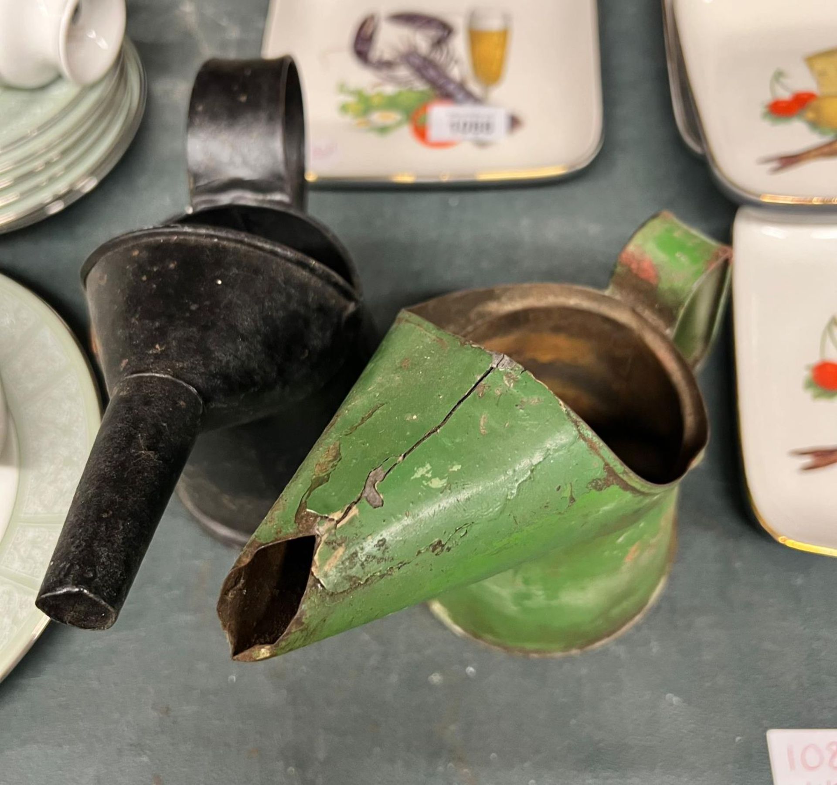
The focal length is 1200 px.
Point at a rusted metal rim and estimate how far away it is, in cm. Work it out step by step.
Position in the image: (589, 300)
Opposite edges: (444, 295), (707, 416)
Size in pixels = sqrt((707 - 444)**2 + (416 - 295)**2) = 289 px
Physical size ~ 9.4 cm
Depth = focal length * physical size / size in pixels = 1200 * 9.4 / 289 = 39.0 cm
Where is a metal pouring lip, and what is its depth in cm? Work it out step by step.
Position in the image: (227, 237)
Opposite edges: (101, 244), (357, 292)
Size in pixels = sqrt((357 - 101)**2 + (292 - 244)**2) = 260 px
Physical size ~ 7.8 cm
Depth = focal length * physical size / size in pixels = 1200 * 7.8 / 260 = 36.0 cm
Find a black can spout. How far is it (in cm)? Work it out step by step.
Position in the image: (120, 500)
Opposite edges: (68, 622), (171, 379)
Size in pixels = sqrt((171 - 68)**2 + (622 - 379)**2) = 264 px
Physical size ~ 6.9 cm
Depth = focal length * physical size / size in pixels = 1200 * 6.9 / 264 = 31.4 cm
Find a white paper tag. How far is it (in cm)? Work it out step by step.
Position in the image: (466, 123)
Opposite edges: (427, 122), (508, 123)
Size in pixels = sqrt((508 - 427)**2 + (123 - 122)**2) = 81 px
Physical size ~ 3.8 cm
Depth = focal length * physical size / size in pixels = 1200 * 3.8 / 81 = 56.3 cm
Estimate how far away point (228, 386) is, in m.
0.348
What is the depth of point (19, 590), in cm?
44.0
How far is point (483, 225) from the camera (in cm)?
54.7
